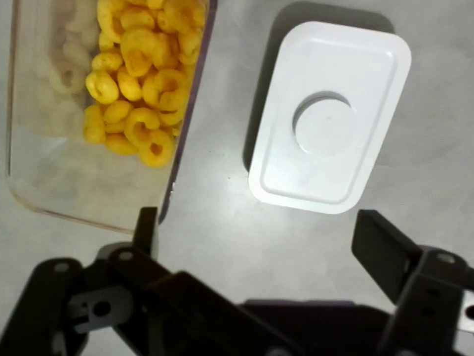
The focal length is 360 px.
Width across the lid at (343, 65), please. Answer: The estimated width of the lid at (343, 65) is 11.2 centimeters.
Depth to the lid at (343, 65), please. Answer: The estimated depth of the lid at (343, 65) from the camera is 30.3 centimeters.
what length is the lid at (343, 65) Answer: Judging from the image, the lid at (343, 65) is about 16.9 centimeters long.
